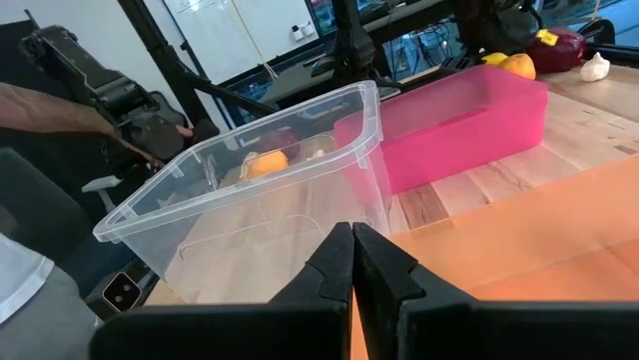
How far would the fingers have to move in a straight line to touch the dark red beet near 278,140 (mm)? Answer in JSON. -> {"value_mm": 298}
